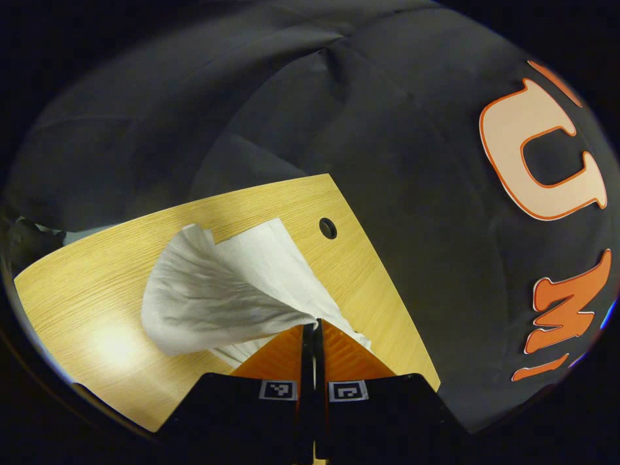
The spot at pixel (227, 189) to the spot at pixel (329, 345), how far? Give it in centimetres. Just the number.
63.2
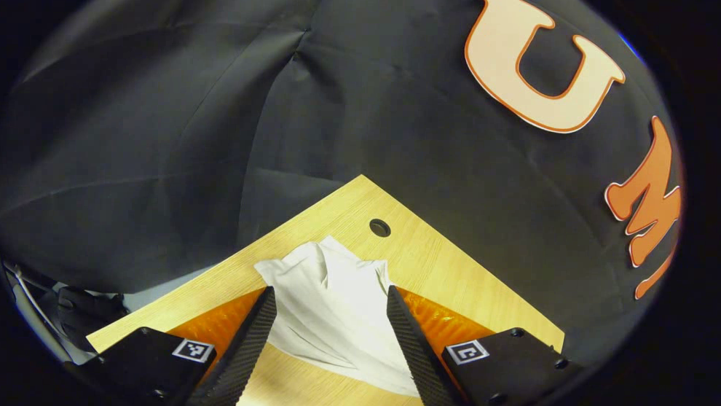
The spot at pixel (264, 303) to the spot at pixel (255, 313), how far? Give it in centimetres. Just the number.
1.3
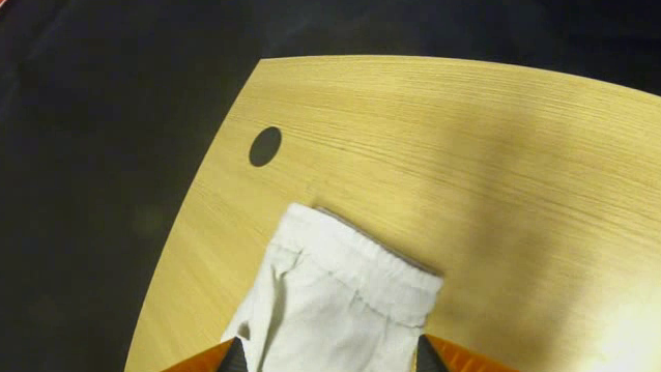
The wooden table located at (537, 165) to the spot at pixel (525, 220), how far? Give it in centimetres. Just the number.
4.5
